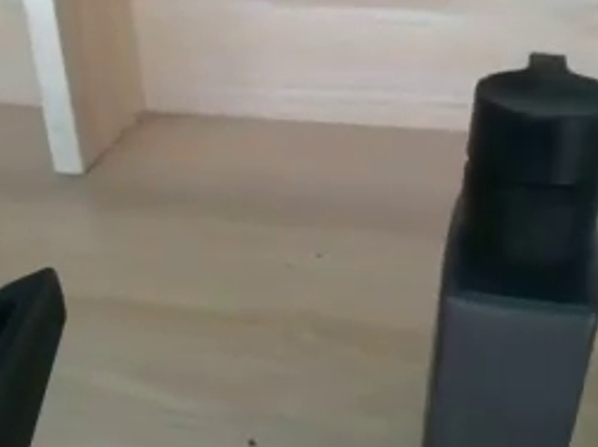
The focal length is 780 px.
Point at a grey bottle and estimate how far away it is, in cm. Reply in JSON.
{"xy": [515, 350], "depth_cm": 17.0}
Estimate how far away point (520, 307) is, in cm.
16.5
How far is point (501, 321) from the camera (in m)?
0.167
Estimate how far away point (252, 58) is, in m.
0.483
